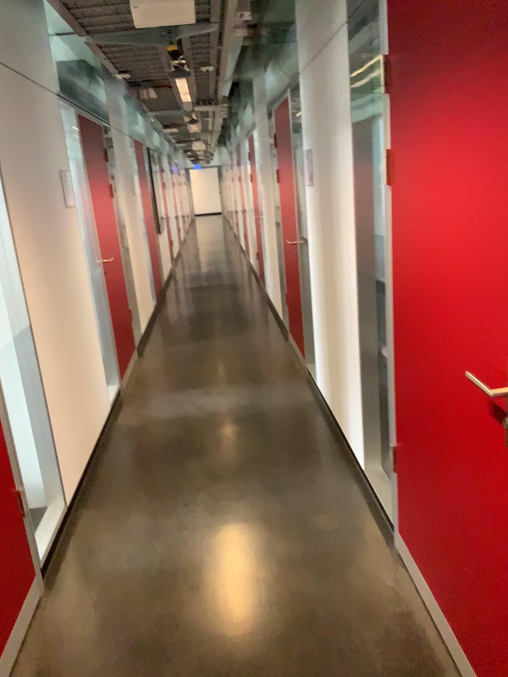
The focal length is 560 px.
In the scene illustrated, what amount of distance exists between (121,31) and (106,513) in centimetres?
239

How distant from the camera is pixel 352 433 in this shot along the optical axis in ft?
10.5

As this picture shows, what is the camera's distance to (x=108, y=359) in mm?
4207

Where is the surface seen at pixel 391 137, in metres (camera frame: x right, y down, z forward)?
(0.48, -0.67, 1.95)

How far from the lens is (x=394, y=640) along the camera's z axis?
1.94 m

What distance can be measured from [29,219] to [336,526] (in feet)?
6.53

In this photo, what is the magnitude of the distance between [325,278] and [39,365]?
154cm

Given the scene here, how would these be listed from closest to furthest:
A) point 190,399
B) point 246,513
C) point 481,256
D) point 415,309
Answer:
1. point 481,256
2. point 415,309
3. point 246,513
4. point 190,399

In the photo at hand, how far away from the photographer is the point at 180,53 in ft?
10.6

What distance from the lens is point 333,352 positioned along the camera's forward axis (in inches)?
128

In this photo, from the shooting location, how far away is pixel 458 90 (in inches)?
55.1

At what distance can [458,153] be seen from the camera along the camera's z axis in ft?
4.72

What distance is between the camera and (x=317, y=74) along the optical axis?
3.05 meters

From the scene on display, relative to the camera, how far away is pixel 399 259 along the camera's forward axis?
1.98m

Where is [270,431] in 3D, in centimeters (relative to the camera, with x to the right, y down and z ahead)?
(11, 65, 367)

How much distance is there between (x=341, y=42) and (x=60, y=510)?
2.46 metres

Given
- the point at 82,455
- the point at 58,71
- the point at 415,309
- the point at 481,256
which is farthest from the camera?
the point at 58,71

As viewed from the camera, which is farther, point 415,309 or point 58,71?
point 58,71

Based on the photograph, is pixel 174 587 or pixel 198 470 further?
pixel 198 470

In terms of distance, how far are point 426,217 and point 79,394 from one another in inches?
87.1

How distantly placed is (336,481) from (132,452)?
4.29 feet

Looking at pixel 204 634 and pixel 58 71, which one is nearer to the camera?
pixel 204 634

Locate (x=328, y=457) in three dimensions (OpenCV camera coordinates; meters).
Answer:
(0.43, 0.73, 3.24)
